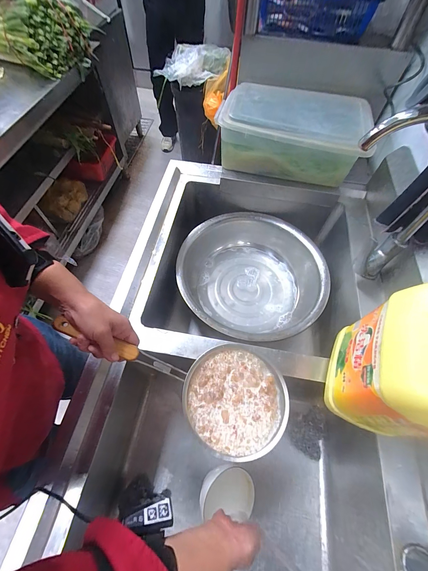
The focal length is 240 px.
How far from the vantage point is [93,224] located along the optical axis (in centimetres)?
156.5

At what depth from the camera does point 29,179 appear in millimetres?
1242

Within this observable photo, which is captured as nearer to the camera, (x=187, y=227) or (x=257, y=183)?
(x=257, y=183)

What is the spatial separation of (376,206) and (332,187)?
151mm

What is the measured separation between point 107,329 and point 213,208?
62.5cm

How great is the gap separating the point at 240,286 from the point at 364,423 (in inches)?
21.73

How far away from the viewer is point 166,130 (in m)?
2.064

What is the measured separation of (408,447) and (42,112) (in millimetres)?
1840

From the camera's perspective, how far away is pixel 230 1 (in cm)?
120.4

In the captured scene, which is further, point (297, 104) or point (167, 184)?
point (167, 184)

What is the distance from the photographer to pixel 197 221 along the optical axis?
2.873ft

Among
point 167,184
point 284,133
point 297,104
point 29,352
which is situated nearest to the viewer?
point 29,352

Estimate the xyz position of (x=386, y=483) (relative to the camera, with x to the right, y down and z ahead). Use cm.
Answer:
(30.9, 35.5, 43.9)

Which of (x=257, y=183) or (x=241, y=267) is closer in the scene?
(x=257, y=183)

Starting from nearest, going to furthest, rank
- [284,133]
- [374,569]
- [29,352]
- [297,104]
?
1. [29,352]
2. [374,569]
3. [284,133]
4. [297,104]

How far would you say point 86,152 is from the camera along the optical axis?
1.375m

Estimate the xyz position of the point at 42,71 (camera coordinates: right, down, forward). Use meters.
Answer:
(-0.762, -0.952, 1.088)

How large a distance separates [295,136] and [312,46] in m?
0.227

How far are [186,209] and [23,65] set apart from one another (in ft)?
3.558

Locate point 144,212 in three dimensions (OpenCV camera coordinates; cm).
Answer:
(-51.7, -54.2, 182.7)

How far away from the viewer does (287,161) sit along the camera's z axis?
2.439 feet

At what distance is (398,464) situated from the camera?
0.452 metres

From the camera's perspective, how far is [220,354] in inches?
17.84
